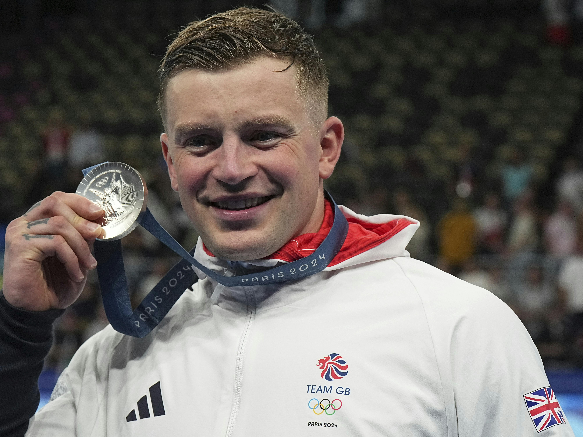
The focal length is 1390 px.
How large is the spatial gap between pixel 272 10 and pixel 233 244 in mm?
803

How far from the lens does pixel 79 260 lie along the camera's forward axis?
326 cm

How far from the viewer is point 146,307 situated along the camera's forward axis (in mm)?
3636

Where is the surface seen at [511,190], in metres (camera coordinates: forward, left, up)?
(17.93, -2.83, 0.35)

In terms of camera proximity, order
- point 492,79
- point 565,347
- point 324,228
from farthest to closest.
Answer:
point 492,79
point 565,347
point 324,228

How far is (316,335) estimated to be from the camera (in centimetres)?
325

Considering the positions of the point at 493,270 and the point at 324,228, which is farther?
the point at 493,270

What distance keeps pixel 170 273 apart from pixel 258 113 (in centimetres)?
75

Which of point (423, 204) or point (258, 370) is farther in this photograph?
point (423, 204)

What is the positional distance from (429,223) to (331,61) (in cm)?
816

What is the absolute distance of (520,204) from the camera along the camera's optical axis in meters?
16.5

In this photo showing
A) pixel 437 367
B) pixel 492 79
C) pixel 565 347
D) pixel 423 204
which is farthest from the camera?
pixel 492 79

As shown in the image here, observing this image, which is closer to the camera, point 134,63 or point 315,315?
point 315,315

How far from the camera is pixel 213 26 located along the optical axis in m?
3.39

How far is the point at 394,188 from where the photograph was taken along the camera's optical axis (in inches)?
748

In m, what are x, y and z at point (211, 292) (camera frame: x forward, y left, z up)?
(3.70, 0.21, -0.20)

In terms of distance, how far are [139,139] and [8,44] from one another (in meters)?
7.33

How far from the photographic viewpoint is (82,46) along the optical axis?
28031 mm

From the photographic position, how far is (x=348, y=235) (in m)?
3.64

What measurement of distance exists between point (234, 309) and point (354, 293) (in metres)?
0.33

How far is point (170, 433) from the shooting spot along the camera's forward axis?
10.5ft

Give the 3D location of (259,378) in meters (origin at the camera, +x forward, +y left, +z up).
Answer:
(3.19, 0.07, -0.37)

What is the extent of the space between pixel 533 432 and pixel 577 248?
37.7 feet
